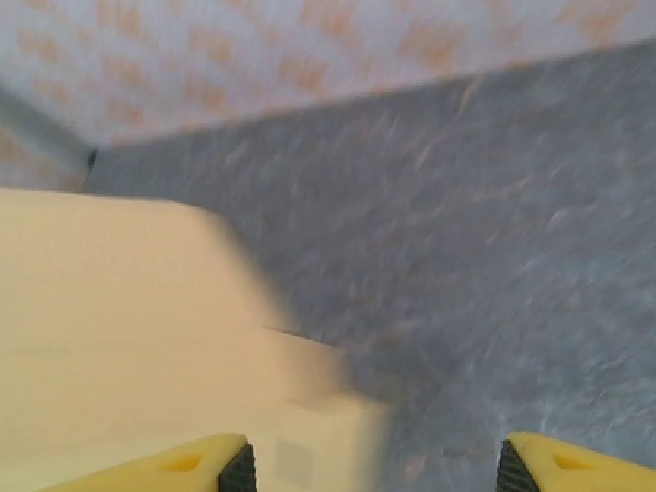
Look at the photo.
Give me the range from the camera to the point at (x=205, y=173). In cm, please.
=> 66.8 centimeters
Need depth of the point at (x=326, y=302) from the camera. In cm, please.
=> 49.3 centimeters
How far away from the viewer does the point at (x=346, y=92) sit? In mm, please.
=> 592 millimeters
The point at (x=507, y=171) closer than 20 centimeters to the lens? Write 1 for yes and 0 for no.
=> 0
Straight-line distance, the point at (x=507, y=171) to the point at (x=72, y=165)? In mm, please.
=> 656 millimeters
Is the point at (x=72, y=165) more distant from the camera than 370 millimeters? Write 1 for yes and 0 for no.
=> 1
